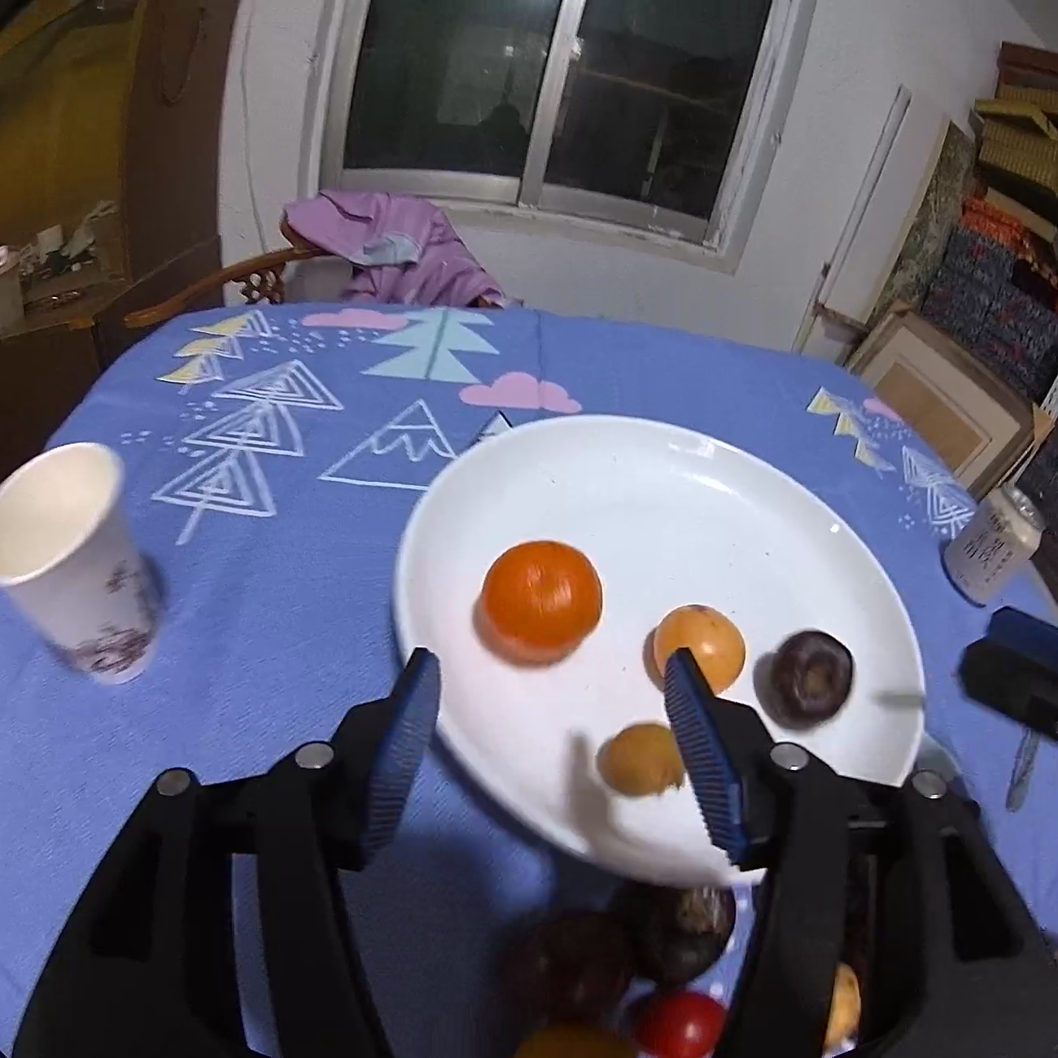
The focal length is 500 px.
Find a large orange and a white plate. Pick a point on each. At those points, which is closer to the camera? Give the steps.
Large orange: at (542, 592), depth: about 18.4 cm
White plate: at (678, 516), depth: about 28.8 cm
Compare the depths: 18.4 < 28.8
Answer: large orange
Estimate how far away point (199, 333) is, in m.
0.35
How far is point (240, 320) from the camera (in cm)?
38.2
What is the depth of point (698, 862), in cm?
12.8
